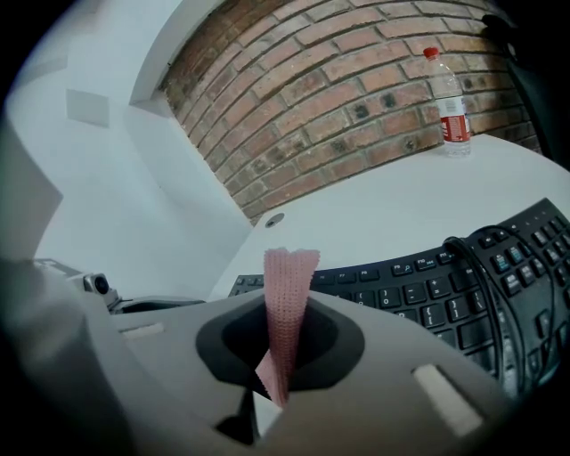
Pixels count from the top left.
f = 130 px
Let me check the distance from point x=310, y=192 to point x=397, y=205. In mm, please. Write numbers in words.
Two hundred sixty-six millimetres

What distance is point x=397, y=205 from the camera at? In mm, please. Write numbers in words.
One hundred seventy-six millimetres

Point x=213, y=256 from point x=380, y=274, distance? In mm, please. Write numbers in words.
Four hundred seventy millimetres

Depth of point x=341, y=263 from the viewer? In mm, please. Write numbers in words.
One hundred sixty-four millimetres

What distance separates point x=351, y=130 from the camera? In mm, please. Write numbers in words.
Two hundred seventy-nine millimetres

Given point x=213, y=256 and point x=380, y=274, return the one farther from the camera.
Point x=213, y=256

